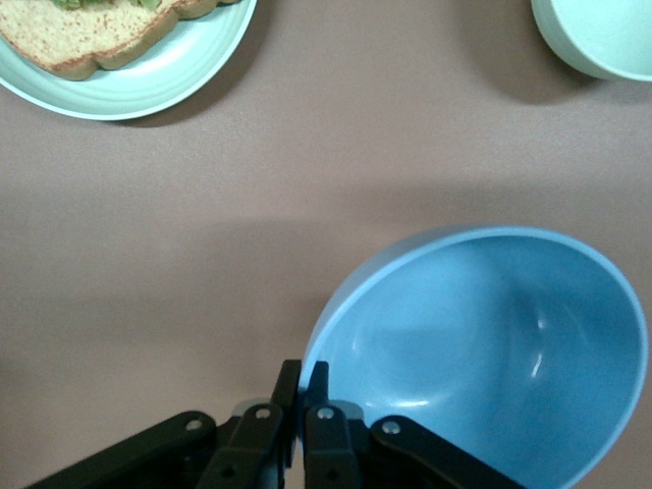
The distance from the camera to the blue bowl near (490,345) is 7 in.
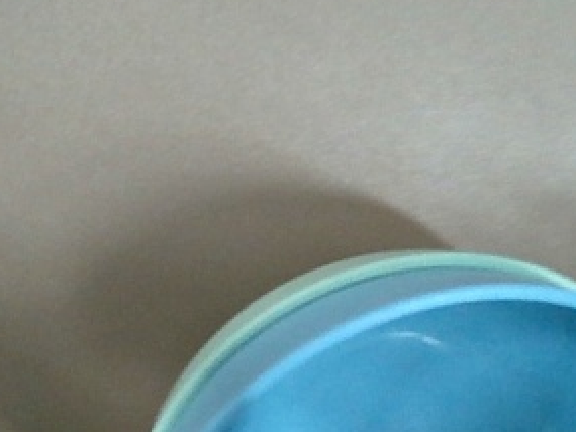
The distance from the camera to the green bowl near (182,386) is 6 in.
